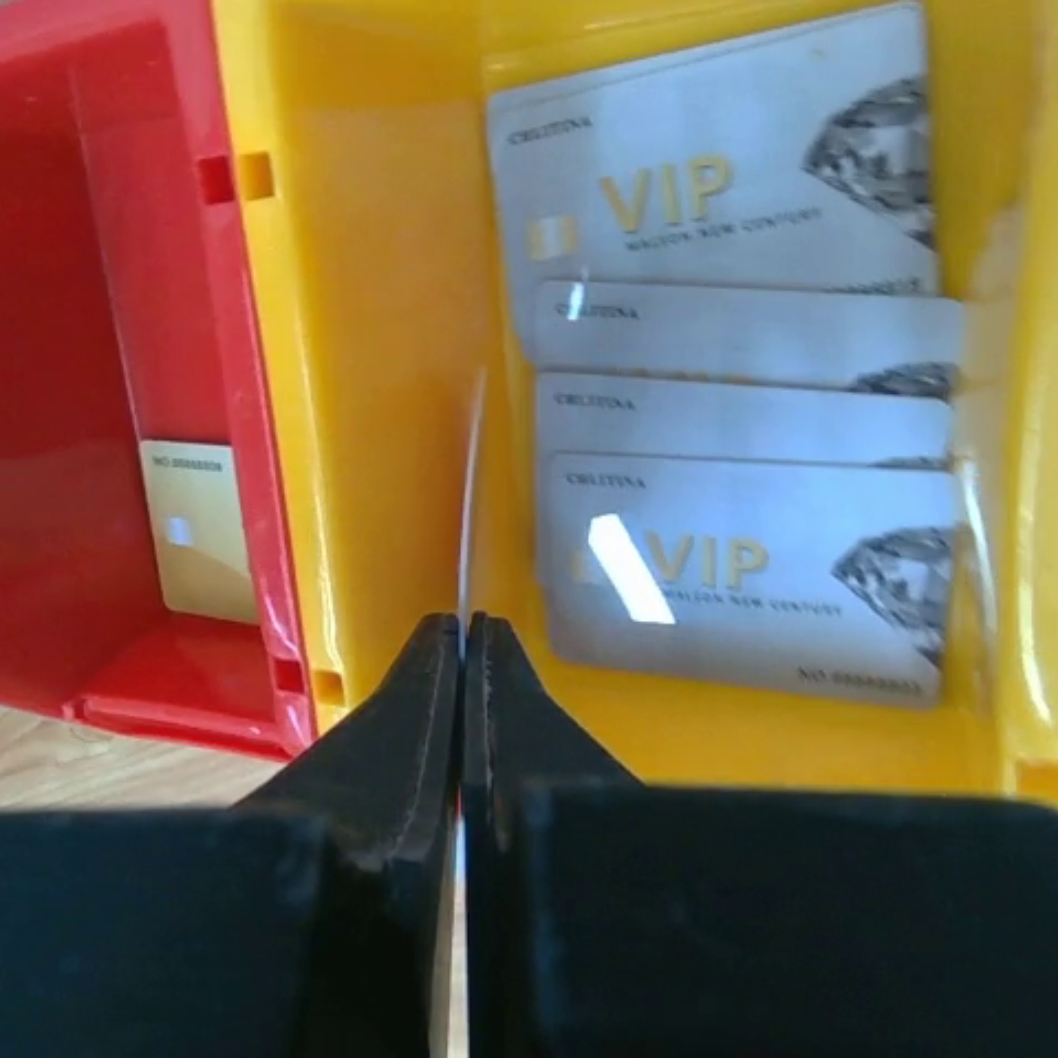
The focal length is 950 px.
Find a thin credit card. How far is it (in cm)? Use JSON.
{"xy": [862, 342], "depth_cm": 18.4}
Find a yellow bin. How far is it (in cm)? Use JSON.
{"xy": [362, 78], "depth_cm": 16.2}
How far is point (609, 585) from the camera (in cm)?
22.3
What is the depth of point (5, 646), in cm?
24.4
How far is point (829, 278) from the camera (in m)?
0.184
